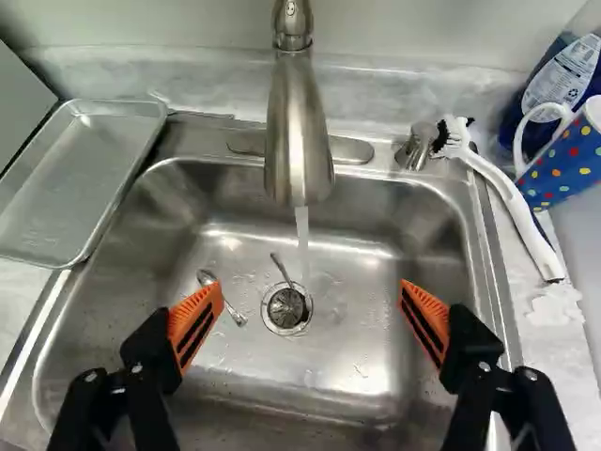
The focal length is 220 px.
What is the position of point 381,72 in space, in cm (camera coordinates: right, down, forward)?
(11.5, -25.4, 34.5)

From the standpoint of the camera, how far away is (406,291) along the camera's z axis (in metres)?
0.17

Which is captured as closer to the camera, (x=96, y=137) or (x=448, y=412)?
(x=448, y=412)

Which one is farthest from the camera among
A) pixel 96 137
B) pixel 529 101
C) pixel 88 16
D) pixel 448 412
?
pixel 96 137

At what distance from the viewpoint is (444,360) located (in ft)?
0.39

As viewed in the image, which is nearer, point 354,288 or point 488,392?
point 488,392

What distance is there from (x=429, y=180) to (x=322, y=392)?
424mm

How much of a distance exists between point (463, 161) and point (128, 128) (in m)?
0.60

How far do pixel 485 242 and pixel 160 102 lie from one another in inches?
23.40

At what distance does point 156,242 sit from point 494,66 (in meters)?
0.65

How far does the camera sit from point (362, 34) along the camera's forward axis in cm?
32.4

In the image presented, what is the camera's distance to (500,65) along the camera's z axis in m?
0.33

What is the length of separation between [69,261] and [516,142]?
2.084ft

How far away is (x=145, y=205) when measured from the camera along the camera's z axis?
386 millimetres

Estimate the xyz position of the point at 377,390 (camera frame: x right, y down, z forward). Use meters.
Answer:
(0.131, 0.289, 0.416)

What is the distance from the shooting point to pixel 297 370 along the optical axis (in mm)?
444

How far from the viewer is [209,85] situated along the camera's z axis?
39.7 centimetres

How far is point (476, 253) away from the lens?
0.31 m

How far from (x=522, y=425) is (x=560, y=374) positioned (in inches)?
10.42

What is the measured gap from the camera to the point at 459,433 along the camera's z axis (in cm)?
7.9

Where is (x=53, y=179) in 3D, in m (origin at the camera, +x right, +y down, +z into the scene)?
(-0.442, -0.097, 0.374)

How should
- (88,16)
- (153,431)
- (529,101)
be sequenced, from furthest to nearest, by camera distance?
1. (88,16)
2. (529,101)
3. (153,431)

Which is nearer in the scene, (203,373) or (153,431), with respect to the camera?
(153,431)
